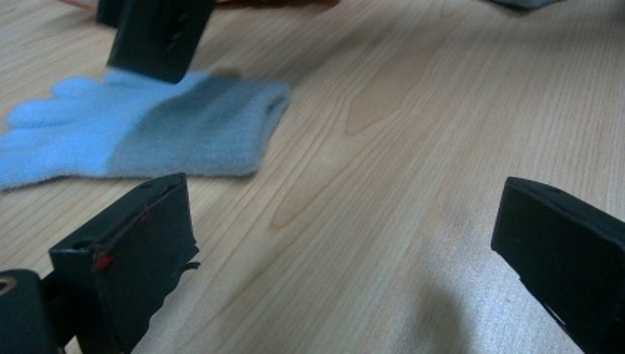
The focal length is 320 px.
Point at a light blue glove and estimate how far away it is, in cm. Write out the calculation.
Location: (131, 126)
Edges: (6, 132), (278, 117)
Apparent span = sqrt((278 - 6)^2 + (132 - 117)^2) = 272 px
Actual span ≈ 13.4 cm
Distance = focal length * actual span / apparent span = 320 * 13.4 / 272 = 15.8 cm
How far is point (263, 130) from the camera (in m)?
0.146
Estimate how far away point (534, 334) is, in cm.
10.0
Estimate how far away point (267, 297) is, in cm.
11.0
